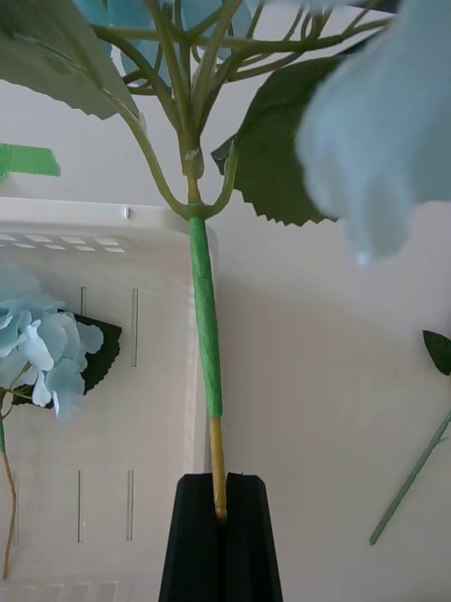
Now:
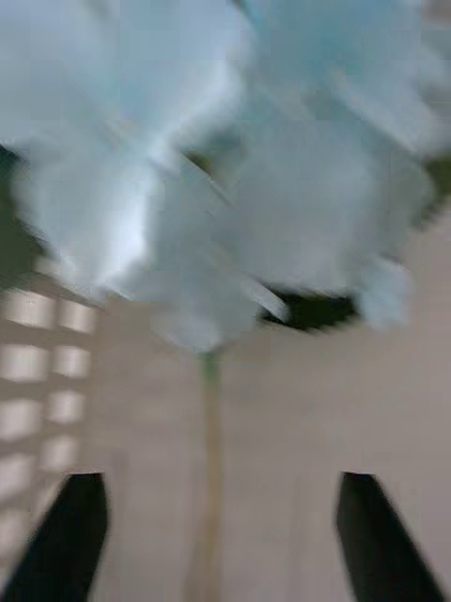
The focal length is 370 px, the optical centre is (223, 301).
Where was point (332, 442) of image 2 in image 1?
[96, 452]
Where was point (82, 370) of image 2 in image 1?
out of view
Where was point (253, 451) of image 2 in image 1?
[48, 463]
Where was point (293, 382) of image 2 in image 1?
[70, 420]
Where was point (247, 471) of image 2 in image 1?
[45, 474]
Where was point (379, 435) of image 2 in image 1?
[123, 446]
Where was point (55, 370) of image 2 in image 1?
out of view
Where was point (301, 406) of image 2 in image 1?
[76, 434]
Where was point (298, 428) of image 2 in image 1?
[75, 447]
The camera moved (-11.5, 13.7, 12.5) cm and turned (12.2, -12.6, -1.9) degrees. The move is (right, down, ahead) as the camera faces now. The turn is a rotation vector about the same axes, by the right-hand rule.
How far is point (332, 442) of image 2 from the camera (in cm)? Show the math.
Same point in image 1: (96, 452)
Lens distortion: small
Corrected for the turn = (96, 452) rotated by (-12.2, 12.6, 1.9) degrees = (166, 539)
Disparity in x = 166 − 332 = -166 px
Pixels from centre = 166 − 223 = -57 px
Depth = (focal length × move right − pixels from centre × move ahead) / disparity = (370 × (-11.5) − (-57) × 12.5) / (-166) = (-4255 − (-712.5)) / (-166) = -3542.5 / (-166) = 21.3 cm
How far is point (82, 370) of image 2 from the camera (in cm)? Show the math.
Same point in image 1: out of view, so can't triangulate
Estimated depth ≈ 21.8 cm
